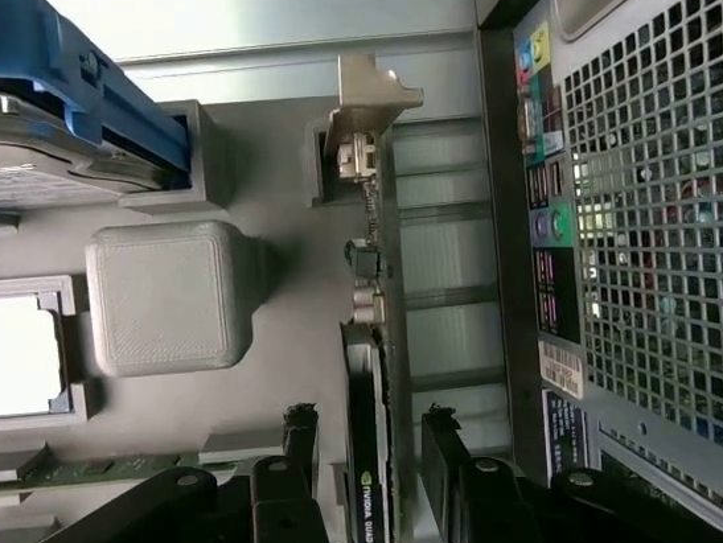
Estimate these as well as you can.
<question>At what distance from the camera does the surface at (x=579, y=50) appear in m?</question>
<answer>Maybe 0.178 meters.</answer>
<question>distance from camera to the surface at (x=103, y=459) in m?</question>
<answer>Looks like 0.230 meters.</answer>
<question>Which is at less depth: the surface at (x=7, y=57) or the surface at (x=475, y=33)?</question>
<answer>The surface at (x=7, y=57), it seems.</answer>
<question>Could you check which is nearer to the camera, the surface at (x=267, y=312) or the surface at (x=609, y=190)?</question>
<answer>The surface at (x=609, y=190) is nearer the lens.</answer>
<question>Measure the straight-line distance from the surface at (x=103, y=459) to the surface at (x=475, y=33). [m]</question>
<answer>approx 0.253 meters</answer>
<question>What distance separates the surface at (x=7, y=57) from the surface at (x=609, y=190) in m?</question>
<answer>About 0.163 meters.</answer>
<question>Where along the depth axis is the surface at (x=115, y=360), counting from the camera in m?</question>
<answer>Roughly 0.096 meters.</answer>
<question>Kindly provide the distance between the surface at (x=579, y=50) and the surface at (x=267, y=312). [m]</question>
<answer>0.161 meters</answer>
